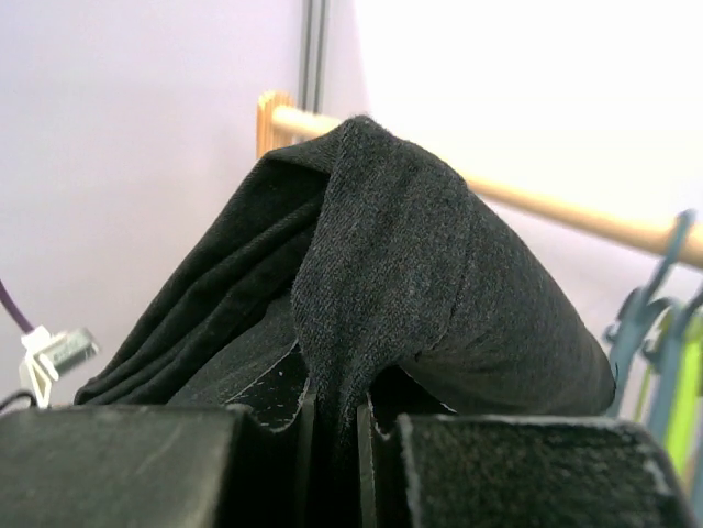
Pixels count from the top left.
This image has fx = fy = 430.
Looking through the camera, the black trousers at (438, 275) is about 9.7cm away.
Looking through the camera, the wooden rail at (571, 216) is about 31.7cm away.
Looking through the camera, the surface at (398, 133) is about 67.6cm away.
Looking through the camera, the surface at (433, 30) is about 58.8cm away.
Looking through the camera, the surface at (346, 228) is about 9.3cm away.
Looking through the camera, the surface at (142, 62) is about 53.5cm away.
